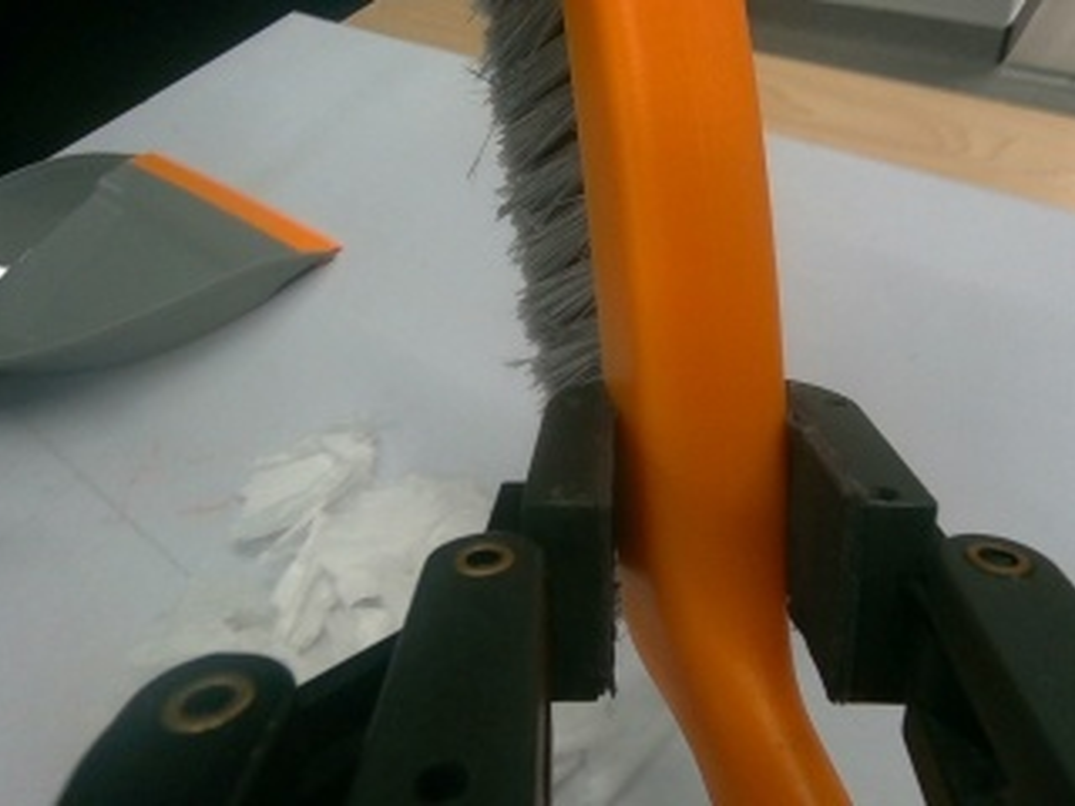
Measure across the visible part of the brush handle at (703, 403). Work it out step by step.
Physical size ≈ 2.1 cm
Endpoints: (620, 414), (783, 393)
Apparent size = √((783 - 620)² + (414 - 393)²) = 164 px
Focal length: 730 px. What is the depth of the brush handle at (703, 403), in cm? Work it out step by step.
Distance from the camera = focal length · physical size / apparent size = 730 · 2.1 / 164 = 9.3 cm
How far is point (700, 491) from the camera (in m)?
0.090
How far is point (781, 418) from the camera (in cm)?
9.3
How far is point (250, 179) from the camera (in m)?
0.382
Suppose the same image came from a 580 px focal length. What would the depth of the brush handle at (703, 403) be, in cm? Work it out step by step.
Distance from the camera = focal length · physical size / apparent size = 580 · 2.1 / 164 = 7.4 cm
